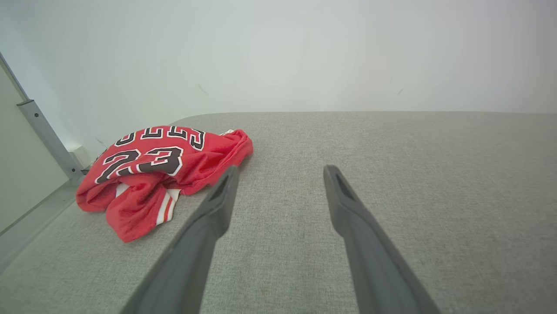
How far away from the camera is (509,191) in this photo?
22.7 cm

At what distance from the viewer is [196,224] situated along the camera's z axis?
0.074 m

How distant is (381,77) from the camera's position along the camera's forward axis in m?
0.577

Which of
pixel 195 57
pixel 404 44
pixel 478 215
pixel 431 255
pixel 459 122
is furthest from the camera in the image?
pixel 195 57

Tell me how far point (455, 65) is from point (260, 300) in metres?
0.724

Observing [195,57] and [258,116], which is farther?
[195,57]

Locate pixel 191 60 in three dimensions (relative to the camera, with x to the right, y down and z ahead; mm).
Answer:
(-254, -307, 604)

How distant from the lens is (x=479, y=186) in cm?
23.5

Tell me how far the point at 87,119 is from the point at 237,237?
883 mm

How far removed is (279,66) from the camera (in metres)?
0.590

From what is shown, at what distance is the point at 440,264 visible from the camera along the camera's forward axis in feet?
0.582

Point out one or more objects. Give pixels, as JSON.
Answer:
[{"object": "metal frame post", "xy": [43, 137]}]

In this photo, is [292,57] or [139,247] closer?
[139,247]

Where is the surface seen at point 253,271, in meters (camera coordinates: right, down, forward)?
(-0.022, 0.094, 0.187)

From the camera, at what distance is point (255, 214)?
0.231 meters

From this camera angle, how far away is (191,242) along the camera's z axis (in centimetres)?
6.8

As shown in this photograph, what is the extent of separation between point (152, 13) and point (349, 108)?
0.612m

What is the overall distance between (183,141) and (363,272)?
0.947ft
